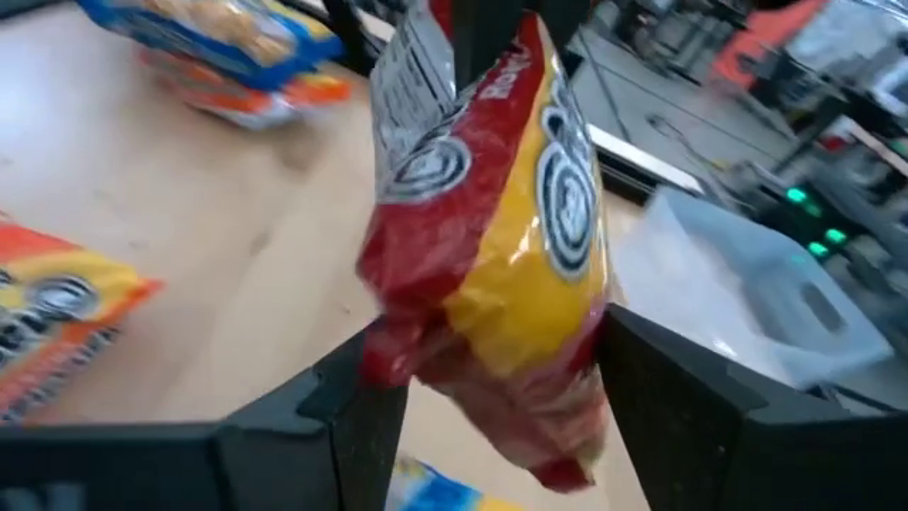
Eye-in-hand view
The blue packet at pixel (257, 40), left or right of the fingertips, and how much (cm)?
left 14.8 centimeters
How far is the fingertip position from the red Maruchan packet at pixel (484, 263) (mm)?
~42 millimeters
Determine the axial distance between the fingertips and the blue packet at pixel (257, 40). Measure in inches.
~9.9 inches
